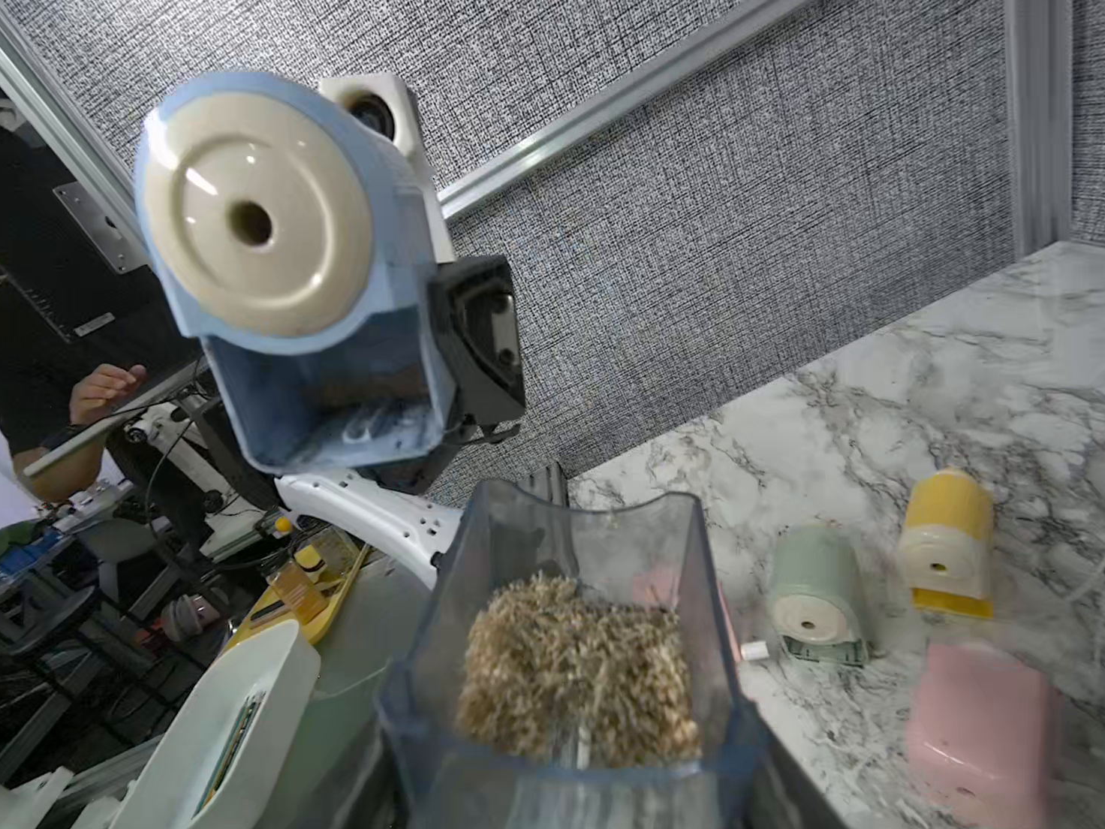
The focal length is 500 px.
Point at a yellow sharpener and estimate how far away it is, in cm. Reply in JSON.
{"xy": [942, 552], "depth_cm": 33.1}
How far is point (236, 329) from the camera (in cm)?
12.0
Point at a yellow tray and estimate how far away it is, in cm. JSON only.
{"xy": [337, 589], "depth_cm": 81.0}
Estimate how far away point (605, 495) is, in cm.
69.1
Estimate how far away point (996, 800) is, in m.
0.240
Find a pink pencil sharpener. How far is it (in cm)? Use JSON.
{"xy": [983, 718], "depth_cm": 25.5}
